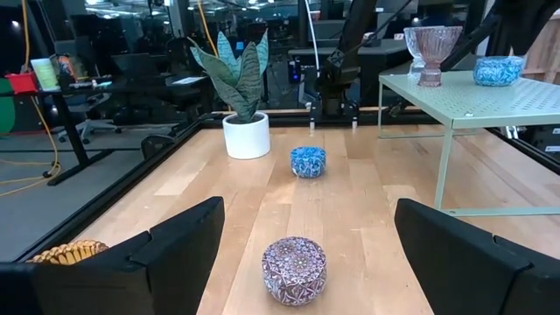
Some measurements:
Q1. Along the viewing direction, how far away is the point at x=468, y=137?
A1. Approximately 62.6 centimetres.

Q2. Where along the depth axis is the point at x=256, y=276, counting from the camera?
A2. Approximately 30.7 centimetres.

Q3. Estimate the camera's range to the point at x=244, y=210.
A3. Approximately 42.2 centimetres.

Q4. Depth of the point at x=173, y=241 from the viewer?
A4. Approximately 6.9 centimetres.

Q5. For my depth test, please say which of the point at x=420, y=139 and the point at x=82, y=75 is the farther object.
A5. The point at x=82, y=75.

